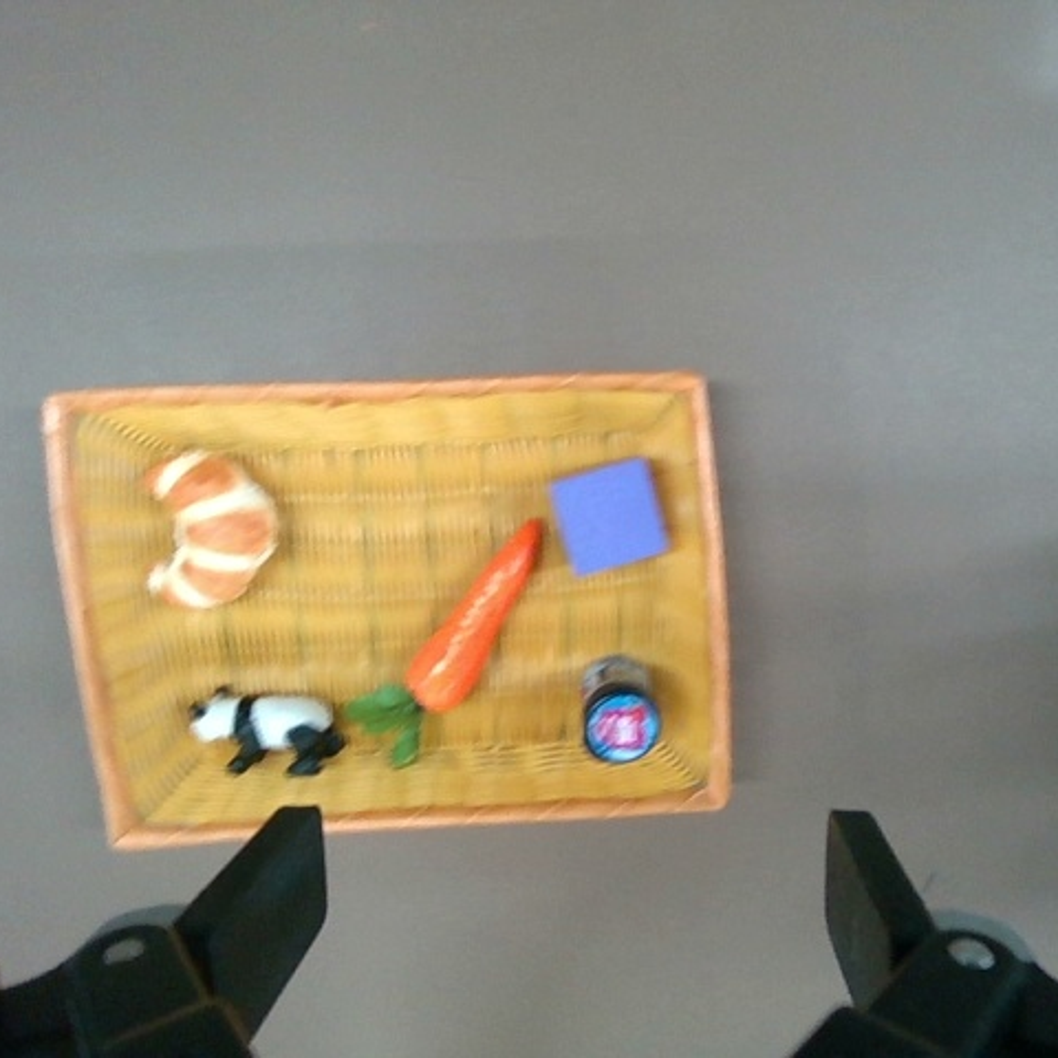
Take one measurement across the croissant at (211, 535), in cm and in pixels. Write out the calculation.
Actual size ≈ 9.5 cm
Edge pixels: (208, 454), (214, 604)
Size in the image = √((214 - 208)² + (604 - 454)²) = 150 px
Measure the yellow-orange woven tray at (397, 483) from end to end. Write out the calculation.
Actual size ≈ 40.1 cm
Edge pixels: (68, 622), (723, 578)
Size in the image = √((723 - 68)² + (622 - 578)²) = 656 px
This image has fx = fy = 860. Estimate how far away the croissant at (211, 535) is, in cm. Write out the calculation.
Distance = focal length × actual size / size in the image = 860 × 9.5 / 150 = 54.5 cm
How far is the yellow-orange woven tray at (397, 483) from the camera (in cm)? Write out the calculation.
Distance = focal length × actual size / size in the image = 860 × 40.1 / 656 = 52.6 cm
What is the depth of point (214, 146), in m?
0.548
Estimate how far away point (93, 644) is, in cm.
52.2
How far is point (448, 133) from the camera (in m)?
0.559
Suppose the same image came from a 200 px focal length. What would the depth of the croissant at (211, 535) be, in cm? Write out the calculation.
Distance = focal length × actual size / size in the image = 200 × 9.5 / 150 = 12.7 cm
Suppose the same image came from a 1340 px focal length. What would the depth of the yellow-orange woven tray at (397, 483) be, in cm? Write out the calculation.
Distance = focal length × actual size / size in the image = 1340 × 40.1 / 656 = 81.9 cm
